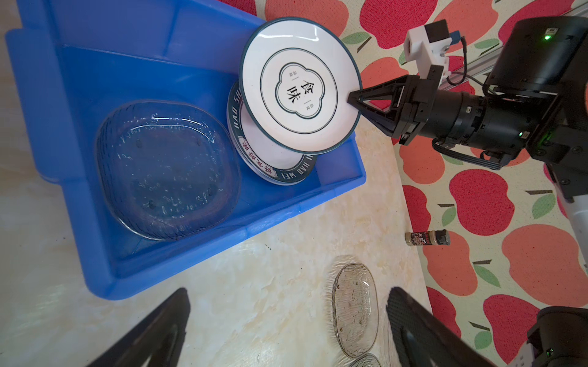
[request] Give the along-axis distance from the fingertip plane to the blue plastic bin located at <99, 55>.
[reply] Approx. 20.2 cm.
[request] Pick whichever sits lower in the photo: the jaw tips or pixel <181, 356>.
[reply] In the photo, pixel <181, 356> appears lower than the jaw tips.
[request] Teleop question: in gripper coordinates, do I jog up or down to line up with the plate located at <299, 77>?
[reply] In the gripper frame, pointing straight at the plate located at <299, 77> requires the gripper to move up.
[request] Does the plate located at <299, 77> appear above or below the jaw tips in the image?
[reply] In the image, the plate located at <299, 77> is above the jaw tips.
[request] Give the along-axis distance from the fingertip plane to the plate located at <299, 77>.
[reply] Approx. 26.5 cm.
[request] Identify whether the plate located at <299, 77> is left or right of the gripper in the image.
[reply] Right, that's it.
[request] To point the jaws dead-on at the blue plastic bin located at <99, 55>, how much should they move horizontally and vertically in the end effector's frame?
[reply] Move the gripper 20.8 cm left and 10.1 cm up.
